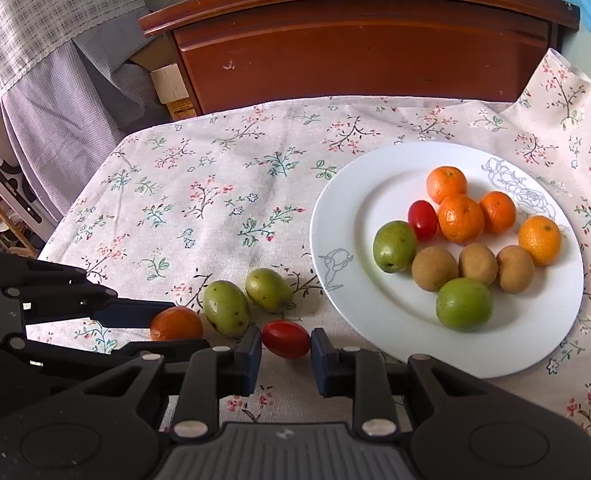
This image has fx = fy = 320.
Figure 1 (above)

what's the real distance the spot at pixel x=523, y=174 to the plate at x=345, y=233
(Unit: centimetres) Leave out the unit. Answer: 17
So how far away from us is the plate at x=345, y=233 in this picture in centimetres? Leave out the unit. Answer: 22
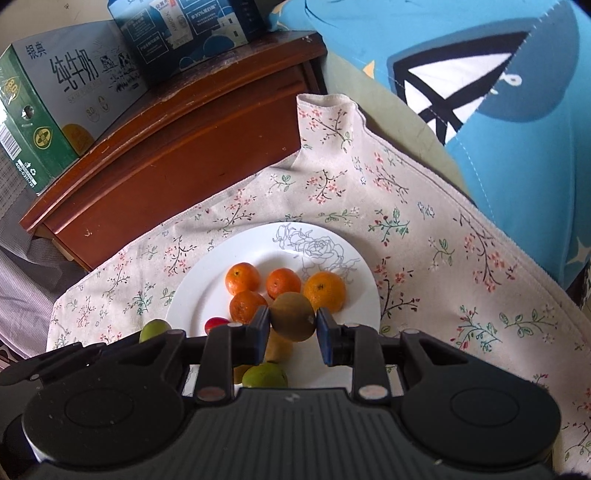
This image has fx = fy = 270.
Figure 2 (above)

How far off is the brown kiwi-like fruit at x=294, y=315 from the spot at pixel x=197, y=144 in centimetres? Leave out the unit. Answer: 26
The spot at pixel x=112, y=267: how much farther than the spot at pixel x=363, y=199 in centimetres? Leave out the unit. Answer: 8
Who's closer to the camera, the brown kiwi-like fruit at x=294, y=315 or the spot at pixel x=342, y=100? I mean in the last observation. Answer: brown kiwi-like fruit at x=294, y=315
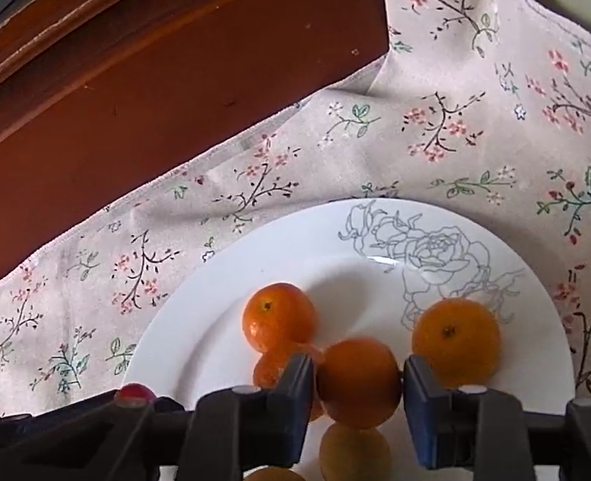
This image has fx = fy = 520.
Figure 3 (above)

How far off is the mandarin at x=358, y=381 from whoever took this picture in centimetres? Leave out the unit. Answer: 13
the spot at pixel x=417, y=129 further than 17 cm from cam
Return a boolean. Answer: True
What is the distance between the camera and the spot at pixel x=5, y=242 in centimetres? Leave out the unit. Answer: 37
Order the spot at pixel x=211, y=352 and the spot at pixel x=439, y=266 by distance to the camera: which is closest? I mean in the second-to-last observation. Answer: spot at pixel x=211, y=352
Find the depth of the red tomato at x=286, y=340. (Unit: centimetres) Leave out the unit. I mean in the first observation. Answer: 14
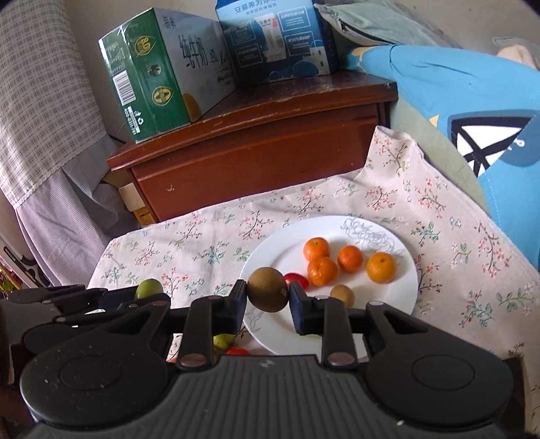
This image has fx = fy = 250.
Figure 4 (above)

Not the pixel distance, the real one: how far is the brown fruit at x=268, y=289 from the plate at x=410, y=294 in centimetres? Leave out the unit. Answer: 18
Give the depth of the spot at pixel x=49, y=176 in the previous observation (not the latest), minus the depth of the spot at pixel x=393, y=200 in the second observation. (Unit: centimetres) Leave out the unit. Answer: 9
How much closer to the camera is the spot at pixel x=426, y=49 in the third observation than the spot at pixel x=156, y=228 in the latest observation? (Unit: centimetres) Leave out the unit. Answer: 16
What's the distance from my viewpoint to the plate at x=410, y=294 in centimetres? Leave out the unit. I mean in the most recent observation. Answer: 22
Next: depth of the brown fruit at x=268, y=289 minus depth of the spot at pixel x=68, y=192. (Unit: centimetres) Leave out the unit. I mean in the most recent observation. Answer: -34
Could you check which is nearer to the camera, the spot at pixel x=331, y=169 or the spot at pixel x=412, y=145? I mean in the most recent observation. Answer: spot at pixel x=412, y=145
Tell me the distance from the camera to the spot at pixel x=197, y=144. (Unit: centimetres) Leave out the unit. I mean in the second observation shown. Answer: 31
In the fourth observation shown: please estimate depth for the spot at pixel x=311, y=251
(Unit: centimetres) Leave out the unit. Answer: 29
